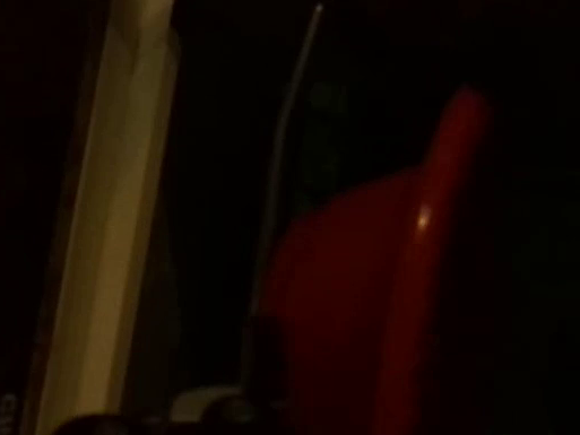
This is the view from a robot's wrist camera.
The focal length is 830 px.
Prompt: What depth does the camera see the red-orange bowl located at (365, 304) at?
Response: The depth of the red-orange bowl located at (365, 304) is 18.0 cm.

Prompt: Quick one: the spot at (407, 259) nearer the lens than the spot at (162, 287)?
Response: Yes

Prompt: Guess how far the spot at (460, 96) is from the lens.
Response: The spot at (460, 96) appears at a camera distance of 19.5 cm.

